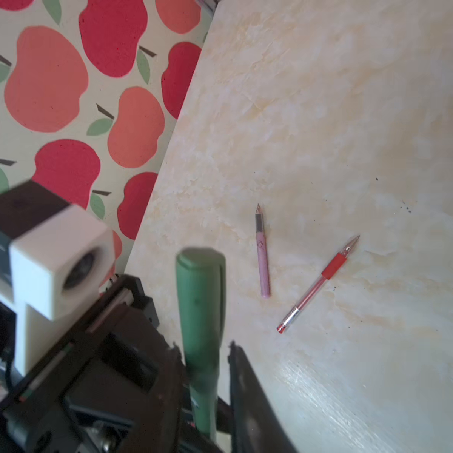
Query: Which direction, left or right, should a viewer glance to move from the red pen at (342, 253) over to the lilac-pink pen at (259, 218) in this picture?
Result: left
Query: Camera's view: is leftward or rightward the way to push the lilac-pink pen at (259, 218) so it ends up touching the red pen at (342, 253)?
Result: rightward
